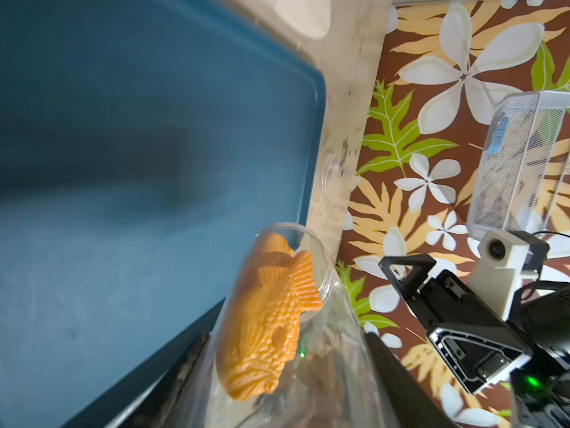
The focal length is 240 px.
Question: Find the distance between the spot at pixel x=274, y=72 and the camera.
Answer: 0.203 metres

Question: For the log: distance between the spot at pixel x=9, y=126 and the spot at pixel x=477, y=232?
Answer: 0.707 metres

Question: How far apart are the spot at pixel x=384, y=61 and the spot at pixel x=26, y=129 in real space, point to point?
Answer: 0.723 metres

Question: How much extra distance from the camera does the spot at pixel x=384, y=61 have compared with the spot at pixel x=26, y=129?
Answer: 0.531 metres

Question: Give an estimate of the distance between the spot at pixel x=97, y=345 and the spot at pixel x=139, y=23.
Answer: 0.154 metres

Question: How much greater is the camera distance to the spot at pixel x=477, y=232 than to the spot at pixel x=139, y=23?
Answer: 0.433 metres

